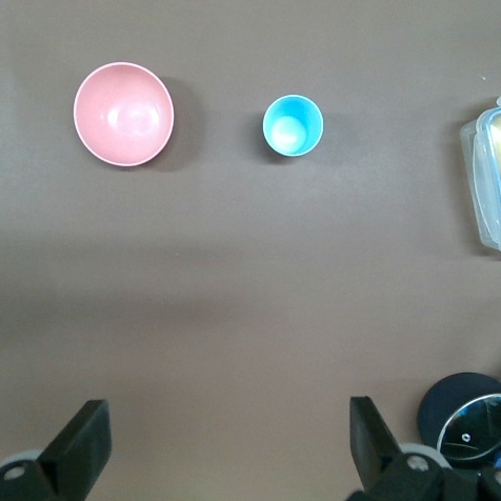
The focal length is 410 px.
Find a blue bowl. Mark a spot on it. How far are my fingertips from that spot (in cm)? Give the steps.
Where the fingertips would meet: pixel (231, 402), depth ≈ 16.4 cm
Blue bowl: pixel (294, 120), depth ≈ 58.7 cm
Forward = object depth − fingertip depth = 58.7 − 16.4 = 42.3 cm
Right of the fingertips ≈ 6.2 cm
Down from the fingertips ≈ -25.3 cm
Total distance = √(forward² + right² + down²) = √(42.3² + 6.2² + (-25.3)²) = 49.7 cm
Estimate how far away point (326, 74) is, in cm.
58.0
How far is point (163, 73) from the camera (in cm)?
58.2
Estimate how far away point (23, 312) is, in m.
0.635
